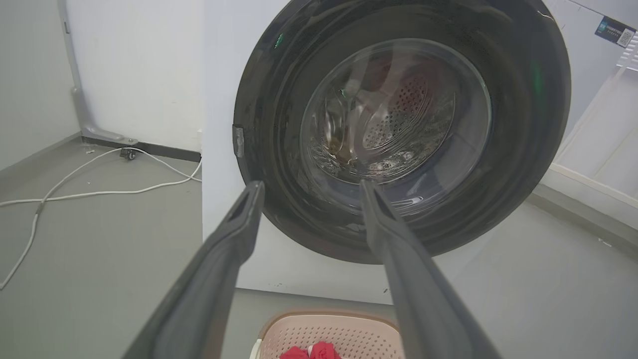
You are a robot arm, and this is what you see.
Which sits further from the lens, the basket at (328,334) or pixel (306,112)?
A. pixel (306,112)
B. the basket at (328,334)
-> B
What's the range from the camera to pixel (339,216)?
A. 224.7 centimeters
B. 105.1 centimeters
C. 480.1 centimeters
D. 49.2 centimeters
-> D
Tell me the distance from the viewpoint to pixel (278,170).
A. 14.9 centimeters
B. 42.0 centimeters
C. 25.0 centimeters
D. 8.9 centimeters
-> B
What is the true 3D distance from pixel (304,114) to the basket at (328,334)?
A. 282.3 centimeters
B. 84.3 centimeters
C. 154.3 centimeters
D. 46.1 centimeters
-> D
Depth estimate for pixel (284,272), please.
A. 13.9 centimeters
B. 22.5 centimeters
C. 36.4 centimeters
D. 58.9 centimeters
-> D
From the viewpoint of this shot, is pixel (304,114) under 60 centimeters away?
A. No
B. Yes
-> B
